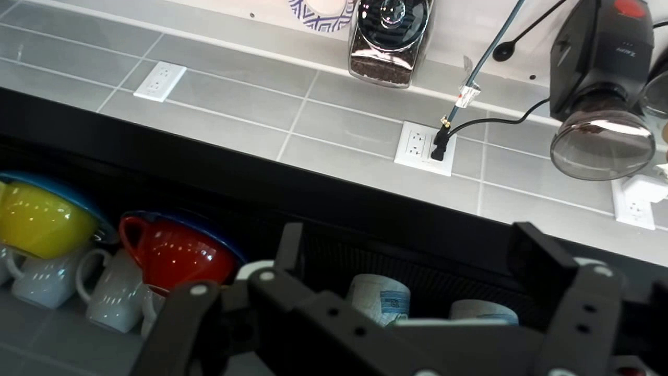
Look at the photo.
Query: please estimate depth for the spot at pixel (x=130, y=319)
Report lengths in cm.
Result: 52 cm
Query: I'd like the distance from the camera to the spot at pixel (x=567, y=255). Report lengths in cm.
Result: 13 cm
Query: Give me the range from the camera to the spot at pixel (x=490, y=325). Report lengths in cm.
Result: 10 cm
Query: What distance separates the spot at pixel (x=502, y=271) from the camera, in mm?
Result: 296 mm
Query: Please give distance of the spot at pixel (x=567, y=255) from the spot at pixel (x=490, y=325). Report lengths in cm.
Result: 5 cm
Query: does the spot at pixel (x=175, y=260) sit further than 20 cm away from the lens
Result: yep
